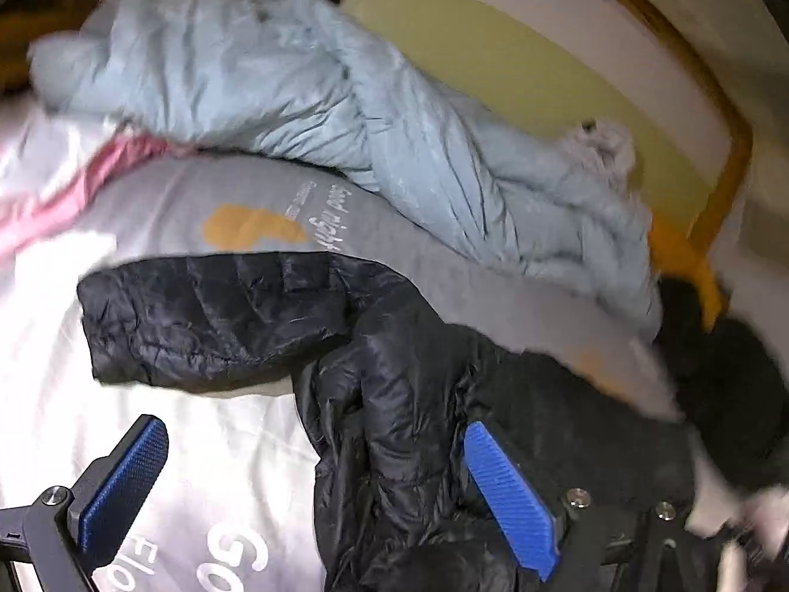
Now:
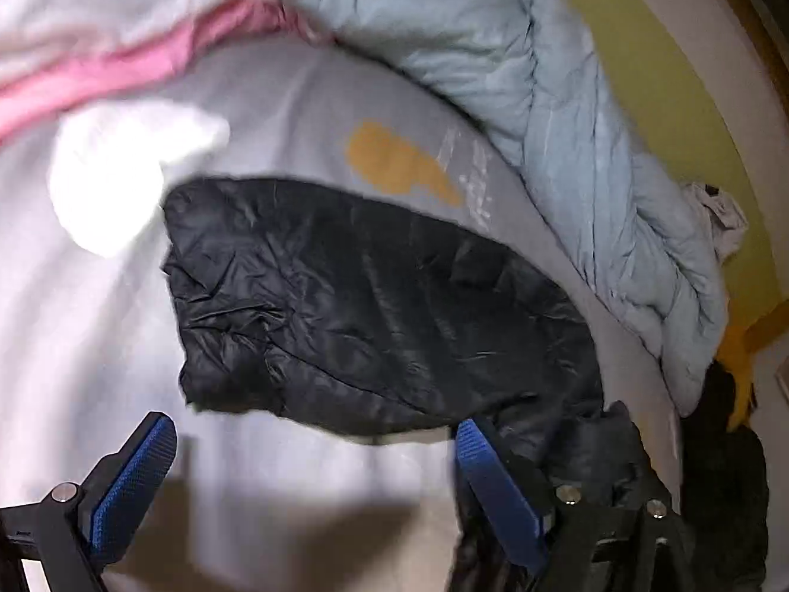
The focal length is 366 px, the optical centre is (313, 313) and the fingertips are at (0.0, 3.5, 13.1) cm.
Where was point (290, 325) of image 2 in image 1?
[139, 328]
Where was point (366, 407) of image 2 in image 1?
[191, 363]
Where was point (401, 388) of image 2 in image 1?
[213, 348]
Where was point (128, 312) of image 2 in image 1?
[64, 345]
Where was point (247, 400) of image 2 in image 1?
[125, 372]
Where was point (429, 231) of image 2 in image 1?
[254, 262]
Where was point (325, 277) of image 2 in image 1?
[161, 301]
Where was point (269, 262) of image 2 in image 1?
[127, 300]
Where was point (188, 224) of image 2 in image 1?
[86, 294]
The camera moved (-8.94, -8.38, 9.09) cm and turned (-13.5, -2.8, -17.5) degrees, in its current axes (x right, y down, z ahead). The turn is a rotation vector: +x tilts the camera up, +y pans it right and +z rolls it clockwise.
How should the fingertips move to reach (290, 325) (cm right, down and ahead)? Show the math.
Match in image 1: (139, 328)
Lens distortion: small
With the camera's turn undone = (139, 328) rotated by (13.5, 2.8, 17.5) degrees = (171, 191)
Disparity in y = 191 - 325 = -134 px
Pixels from centre = 191 - 313 = -122 px
Depth = (focal length * move down - pixels from centre * move ahead) / disparity = (366 * (-8.38) - (-122) * 9.09) / (-134) = (-3067.08 - (-1108.98)) / (-134) = -1958.1 / (-134) = 14.6 cm
Right of the camera = (x - centre x) * depth / focal length = (290 - 313) * 14.6 / 366 = -0.9 cm
Down from the camera = (y - centre y) * depth / focal length = (325 - 313) * 14.6 / 366 = 0.5 cm
From the fingertips = (right, down, depth) - fingertips = (-0.9, 0.5, 14.6) - (0.0, 3.5, 13.1) = (-0.9, -3.0, 1.5) cm
Would closing now pinch that exact spot? no
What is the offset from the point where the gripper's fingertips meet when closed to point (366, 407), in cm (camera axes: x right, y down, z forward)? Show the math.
Match in image 1: (191, 363)
Lens distortion: small
With the camera's turn undone = (191, 363) rotated by (13.5, 2.8, 17.5) degrees = (213, 241)
Disparity in y = 241 - 407 = -166 px
Pixels from centre = 241 - 313 = -72 px
Depth = (focal length * move down - pixels from centre * move ahead) / disparity = (366 * (-8.38) - (-72) * 9.09) / (-166) = (-3067.08 - (-654.48)) / (-166) = -2412.6 / (-166) = 14.5 cm
Right of the camera ~ 2.2 cm
Down from the camera ~ 3.9 cm
From the fingertips = (right, down, depth) - fingertips = (2.2, 3.9, 14.5) - (0.0, 3.5, 13.1) = (2.2, 0.4, 1.4) cm
Would closing now pinch that exact spot? maybe
